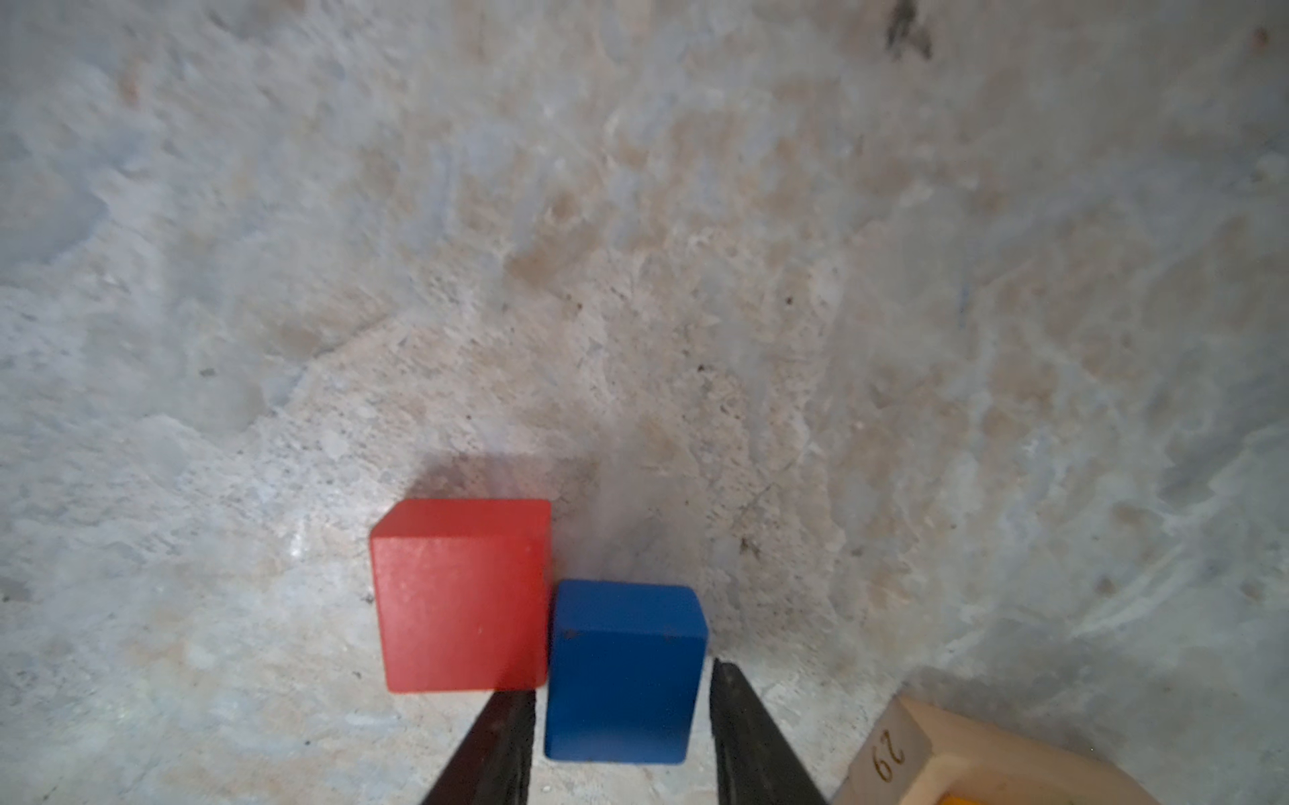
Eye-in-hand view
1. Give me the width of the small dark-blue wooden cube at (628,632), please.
0.029 m
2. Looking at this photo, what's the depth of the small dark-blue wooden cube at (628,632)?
0.085 m
